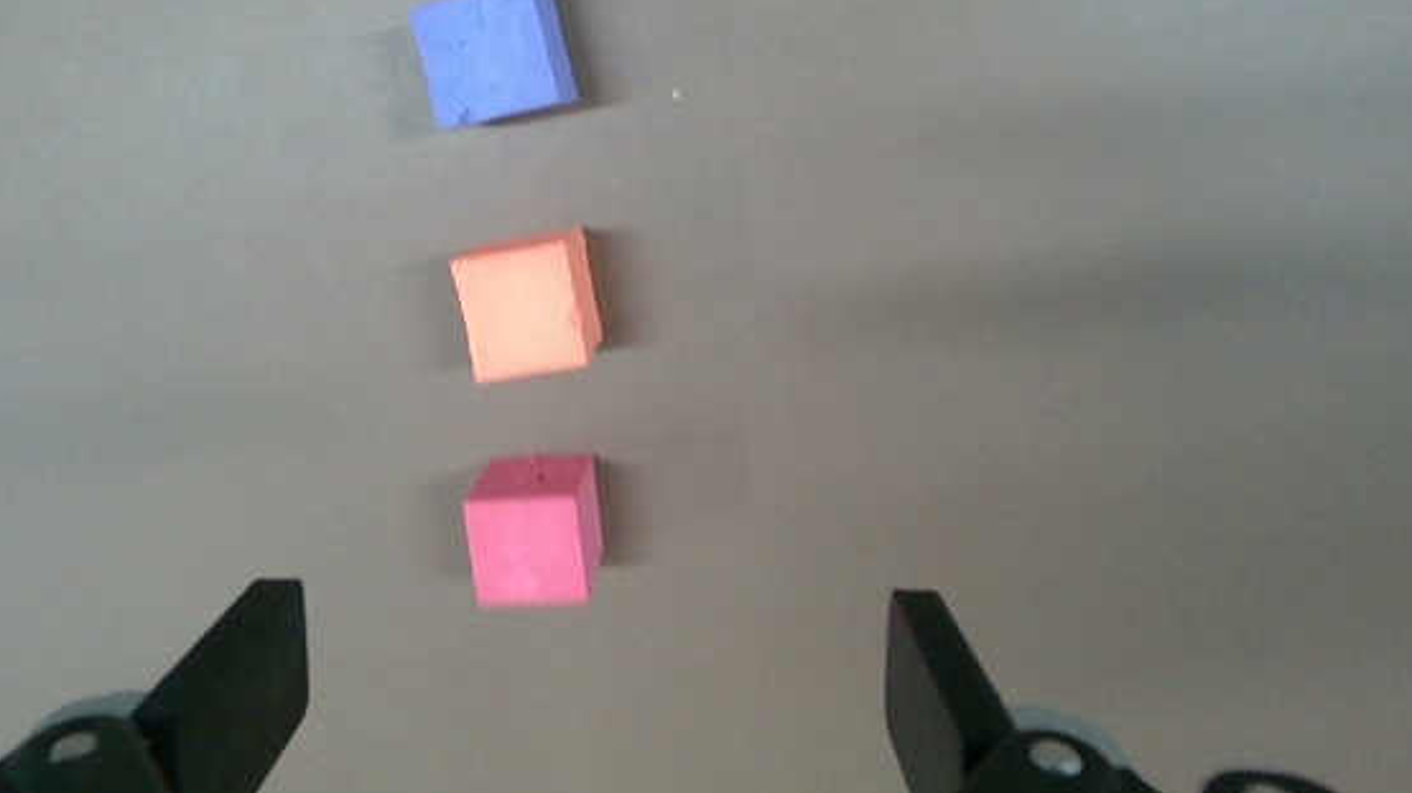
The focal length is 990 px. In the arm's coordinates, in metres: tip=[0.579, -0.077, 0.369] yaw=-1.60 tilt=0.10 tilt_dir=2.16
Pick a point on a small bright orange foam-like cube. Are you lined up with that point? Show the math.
Small bright orange foam-like cube: pixel (531, 312)
Where the gripper would land: (697, 284)
Gap right in the image ≈ -0.082 m
Gap up in the image ≈ -0.006 m
Image right, in the arm's axes = (cos(yaw), sin(yaw)) = (cos(-1.60), sin(-1.60)) = (-0.029, -1.000)
Image up, in the arm's axes = (-sin(yaw), cos(yaw)) = (1.000, -0.029)
Move = gap right × image right + gap up × image up = -0.082 × (-0.029, -1.000) + (-0.006) × (1.000, -0.029) = (-0.004, 0.082) m
Goal = tip + move = (0.579, -0.077) + (-0.004, 0.082) = (0.575, 0.005) m
Length of the move = √((-0.004)² + 0.082²) = 0.082 m
Lined up (within 0.02 m)? 0.082 ≥ 0.02, so no
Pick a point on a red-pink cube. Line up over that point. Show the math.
Red-pink cube: pixel (531, 503)
Where the gripper would land: (697, 284)
Gap right in the image ≈ -0.085 m
Gap up in the image ≈ -0.106 m
Image right, in the arm's axes = (cos(yaw), sin(yaw)) = (cos(-1.60), sin(-1.60)) = (-0.029, -1.000)
Image up, in the arm's axes = (-sin(yaw), cos(yaw)) = (1.000, -0.029)
Move = gap right × image right + gap up × image up = -0.085 × (-0.029, -1.000) + (-0.106) × (1.000, -0.029) = (-0.104, 0.088) m
Goal = tip + move = (0.579, -0.077) + (-0.104, 0.088) = (0.475, 0.011) m
Length of the move = √((-0.104)² + 0.088²) = 0.136 m
Lined up before moving (within 0.02 m)? 0.136 ≥ 0.02, so no
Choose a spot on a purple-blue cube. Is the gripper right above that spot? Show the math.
Purple-blue cube: pixel (490, 44)
Where the gripper would land: (697, 284)
Gap right in the image ≈ -0.093 m
Gap up in the image ≈ 0.125 m
Image right, in the arm's axes = (cos(yaw), sin(yaw)) = (cos(-1.60), sin(-1.60)) = (-0.029, -1.000)
Image up, in the arm's axes = (-sin(yaw), cos(yaw)) = (1.000, -0.029)
Move = gap right × image right + gap up × image up = -0.093 × (-0.029, -1.000) + 0.125 × (1.000, -0.029) = (0.128, 0.089) m
Goal = tip + move = (0.579, -0.077) + (0.128, 0.089) = (0.707, 0.012) m
Length of the move = √(0.128² + 0.089²) = 0.156 m
Lined up (within 0.02 m)? 0.156 ≥ 0.02, so no
